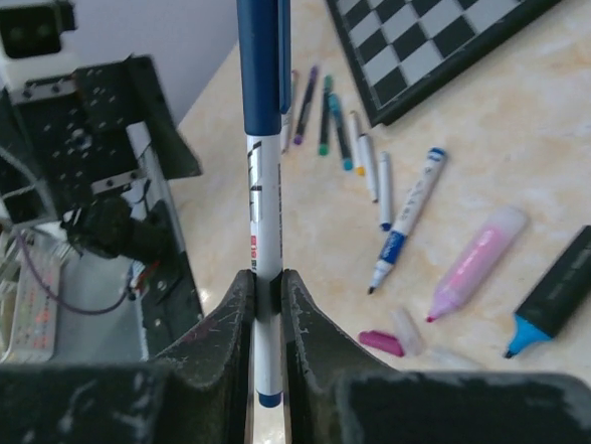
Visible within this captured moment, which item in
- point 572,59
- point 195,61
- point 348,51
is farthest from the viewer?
point 195,61

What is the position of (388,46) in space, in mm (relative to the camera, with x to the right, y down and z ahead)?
(98, -184, 457)

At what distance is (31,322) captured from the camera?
0.86 meters

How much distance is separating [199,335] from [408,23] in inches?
17.60

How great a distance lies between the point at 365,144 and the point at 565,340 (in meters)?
0.25

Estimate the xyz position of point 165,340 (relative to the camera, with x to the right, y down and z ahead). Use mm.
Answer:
(-177, 161, 586)

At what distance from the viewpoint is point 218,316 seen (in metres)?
0.10

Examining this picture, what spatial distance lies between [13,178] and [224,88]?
51.1 cm

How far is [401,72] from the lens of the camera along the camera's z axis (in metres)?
0.43

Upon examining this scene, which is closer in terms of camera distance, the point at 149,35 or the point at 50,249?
the point at 149,35

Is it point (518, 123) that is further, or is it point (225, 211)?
point (225, 211)

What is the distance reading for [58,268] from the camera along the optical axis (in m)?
1.01

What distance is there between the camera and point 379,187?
42.3 centimetres

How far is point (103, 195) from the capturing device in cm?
34.0

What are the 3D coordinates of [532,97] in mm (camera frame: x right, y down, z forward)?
(189, -99, 348)

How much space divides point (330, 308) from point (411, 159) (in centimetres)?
16.0

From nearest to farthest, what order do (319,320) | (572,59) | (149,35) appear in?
1. (319,320)
2. (572,59)
3. (149,35)

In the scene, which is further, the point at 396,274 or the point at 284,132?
the point at 284,132

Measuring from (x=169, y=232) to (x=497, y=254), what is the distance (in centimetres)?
50.7

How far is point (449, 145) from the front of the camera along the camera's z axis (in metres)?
0.39

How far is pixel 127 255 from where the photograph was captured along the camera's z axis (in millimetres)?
647

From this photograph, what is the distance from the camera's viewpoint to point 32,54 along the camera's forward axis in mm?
316

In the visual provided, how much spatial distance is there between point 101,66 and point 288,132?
27.4 cm
